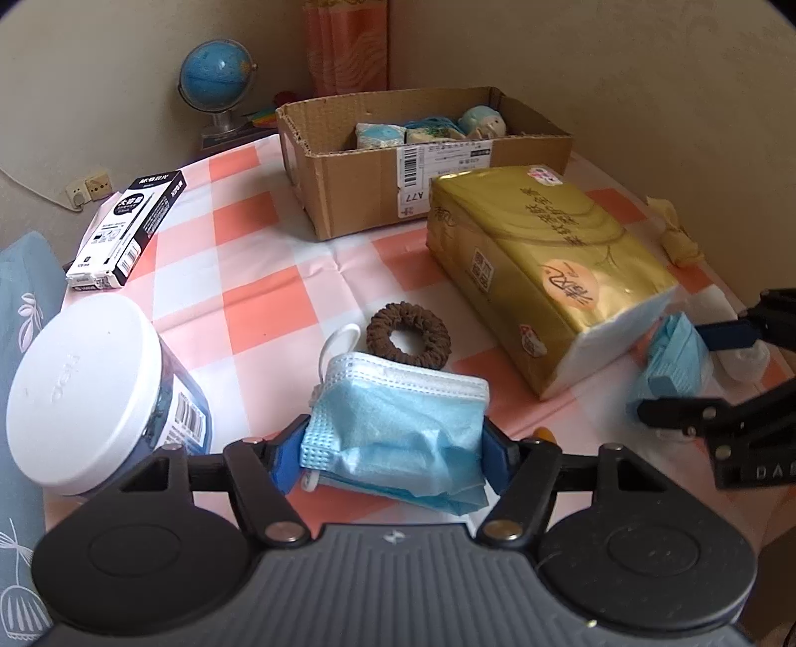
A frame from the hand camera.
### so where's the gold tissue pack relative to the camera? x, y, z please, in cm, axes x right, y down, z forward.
(7.7, -2.1, 15.3)

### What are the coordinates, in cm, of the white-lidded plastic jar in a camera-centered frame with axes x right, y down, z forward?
(-11.6, 2.3, 11.2)

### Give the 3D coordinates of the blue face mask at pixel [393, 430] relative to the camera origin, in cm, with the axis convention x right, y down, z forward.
(0.0, 3.2, 12.1)

